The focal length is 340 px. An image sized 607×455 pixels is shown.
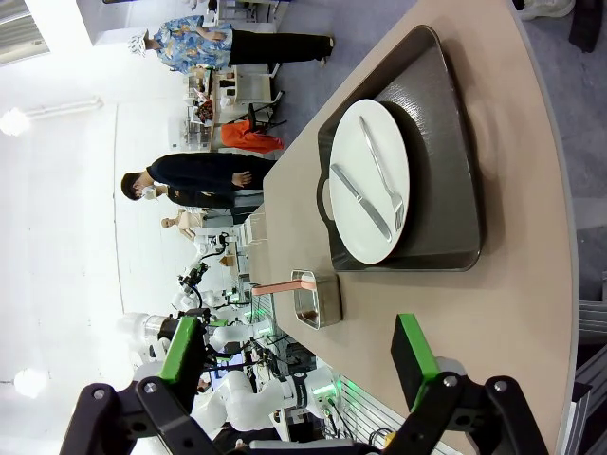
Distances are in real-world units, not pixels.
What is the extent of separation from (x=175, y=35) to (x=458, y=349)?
262.2 cm

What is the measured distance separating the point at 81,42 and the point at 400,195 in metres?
4.534

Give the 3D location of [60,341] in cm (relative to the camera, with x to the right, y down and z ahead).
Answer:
(-317.0, 140.7, 349.0)

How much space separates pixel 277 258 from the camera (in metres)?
1.218

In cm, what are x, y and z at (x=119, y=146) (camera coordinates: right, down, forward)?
(-248.6, -116.3, 403.1)

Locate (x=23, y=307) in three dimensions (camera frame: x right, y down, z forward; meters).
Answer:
(-3.676, 0.971, 3.318)

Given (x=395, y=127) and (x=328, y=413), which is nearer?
(x=395, y=127)

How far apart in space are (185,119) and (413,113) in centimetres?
461.9

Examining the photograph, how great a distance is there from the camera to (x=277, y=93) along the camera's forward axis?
4.097 metres

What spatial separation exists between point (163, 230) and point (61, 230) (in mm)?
1421

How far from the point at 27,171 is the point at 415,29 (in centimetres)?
499.2

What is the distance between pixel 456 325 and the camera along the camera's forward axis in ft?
1.254

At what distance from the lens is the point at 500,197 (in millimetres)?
308

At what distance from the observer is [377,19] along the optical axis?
190.4cm

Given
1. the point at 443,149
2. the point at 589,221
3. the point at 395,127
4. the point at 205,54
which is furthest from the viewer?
the point at 205,54

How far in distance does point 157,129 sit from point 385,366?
15.074 feet

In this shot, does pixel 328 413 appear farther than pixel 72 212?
No

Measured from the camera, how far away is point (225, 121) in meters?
4.320

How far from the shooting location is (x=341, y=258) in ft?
2.197

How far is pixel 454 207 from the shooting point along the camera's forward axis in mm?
371

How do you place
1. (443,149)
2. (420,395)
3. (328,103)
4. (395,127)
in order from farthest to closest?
(328,103) → (395,127) → (443,149) → (420,395)

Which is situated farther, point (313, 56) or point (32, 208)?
point (32, 208)

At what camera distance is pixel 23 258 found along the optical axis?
11.101ft
